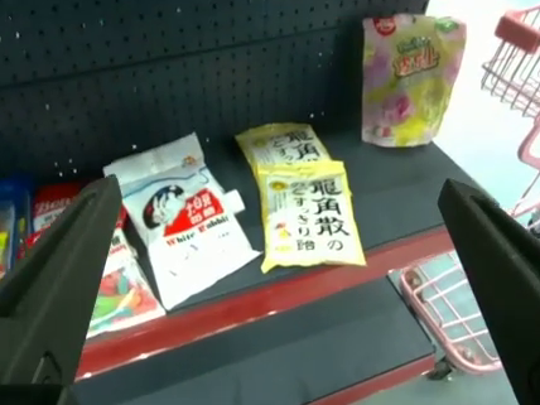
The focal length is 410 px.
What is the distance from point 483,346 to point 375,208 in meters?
0.606

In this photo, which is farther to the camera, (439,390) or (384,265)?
(439,390)

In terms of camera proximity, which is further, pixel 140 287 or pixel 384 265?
pixel 384 265

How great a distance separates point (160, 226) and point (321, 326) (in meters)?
0.523

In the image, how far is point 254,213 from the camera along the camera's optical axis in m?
0.586

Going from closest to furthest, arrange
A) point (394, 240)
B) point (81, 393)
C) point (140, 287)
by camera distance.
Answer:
point (140, 287) < point (394, 240) < point (81, 393)

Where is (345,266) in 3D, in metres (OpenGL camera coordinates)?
(0.098, -0.084, -0.541)

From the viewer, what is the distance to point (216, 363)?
84.0 centimetres

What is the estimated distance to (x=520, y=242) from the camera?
103 mm

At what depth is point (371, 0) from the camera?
64.0cm

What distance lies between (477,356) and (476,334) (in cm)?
4.6

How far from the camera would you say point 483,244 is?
0.351 ft

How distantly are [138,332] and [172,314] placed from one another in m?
0.043

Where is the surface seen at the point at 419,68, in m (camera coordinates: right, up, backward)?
(0.234, 0.209, -0.660)

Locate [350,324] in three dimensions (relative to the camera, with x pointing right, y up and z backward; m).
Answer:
(0.177, -0.271, -0.916)

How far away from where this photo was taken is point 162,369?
0.823m

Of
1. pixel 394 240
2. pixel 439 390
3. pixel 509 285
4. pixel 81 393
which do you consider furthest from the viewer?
pixel 439 390

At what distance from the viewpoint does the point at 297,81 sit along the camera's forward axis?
68.6 cm

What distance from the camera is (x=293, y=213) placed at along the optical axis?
1.858ft

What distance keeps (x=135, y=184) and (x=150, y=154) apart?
51 mm

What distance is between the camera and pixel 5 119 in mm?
540

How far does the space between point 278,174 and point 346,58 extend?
0.237 metres

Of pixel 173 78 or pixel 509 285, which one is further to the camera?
pixel 173 78
